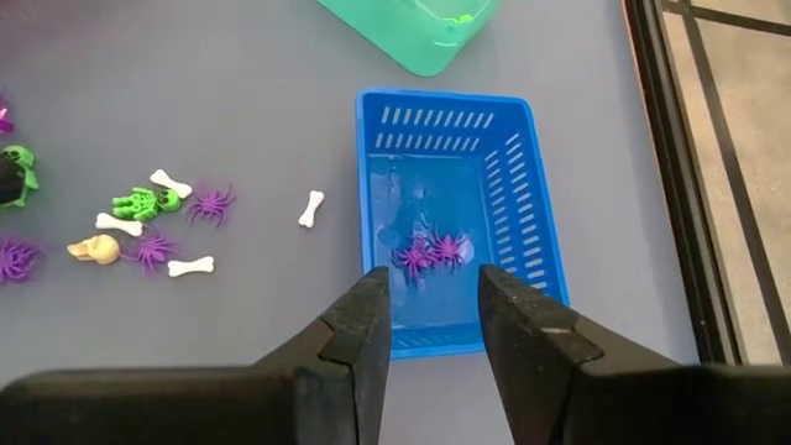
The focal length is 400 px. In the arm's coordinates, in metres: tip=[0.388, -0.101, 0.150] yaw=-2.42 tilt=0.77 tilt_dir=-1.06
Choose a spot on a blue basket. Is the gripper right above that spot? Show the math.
Blue basket: pixel (460, 223)
Where the gripper would land: (361, 341)
Offset right in the image ≈ 0.066 m
Offset up in the image ≈ 0.081 m
Image right, in the arm's axes = (cos(yaw), sin(yaw)) = (cos(-2.42), sin(-2.42)) = (-0.751, -0.661)
Image up, in the arm's axes = (-sin(yaw), cos(yaw)) = (0.661, -0.751)
Move = offset right × image right + offset up × image up = 0.066 × (-0.751, -0.661) + 0.081 × (0.661, -0.751) = (0.004, -0.104) m
Target = tip + move = (0.388, -0.101) + (0.004, -0.104) = (0.392, -0.205) m
Distance to move = √(0.004² + (-0.104)²) = 0.104 m
Lined up (within 0.02 m)? 0.104 ≥ 0.02, so no
